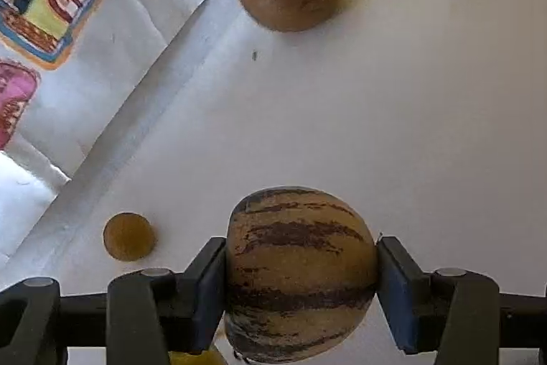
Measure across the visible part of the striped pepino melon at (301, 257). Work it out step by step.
Actual size ≈ 4.4 cm
Edge pixels: (301, 360), (302, 187)
Apparent size = sqrt((302 - 301)^2 + (360 - 187)^2) = 173 px
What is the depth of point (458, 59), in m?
0.25
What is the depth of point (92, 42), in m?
0.28
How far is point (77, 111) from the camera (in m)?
0.29
